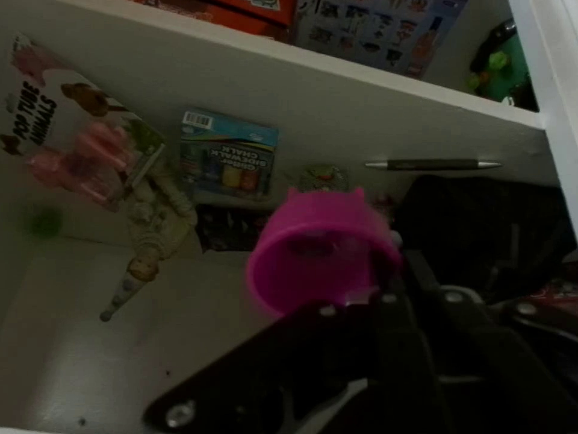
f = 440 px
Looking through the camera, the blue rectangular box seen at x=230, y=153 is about 433 mm away.
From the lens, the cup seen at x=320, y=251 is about 195 mm away.
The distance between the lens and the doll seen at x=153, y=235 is 498 mm.
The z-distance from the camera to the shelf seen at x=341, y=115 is 416 mm.
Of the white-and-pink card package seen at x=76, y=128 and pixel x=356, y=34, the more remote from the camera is pixel x=356, y=34.
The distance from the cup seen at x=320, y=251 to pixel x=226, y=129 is 251 mm.
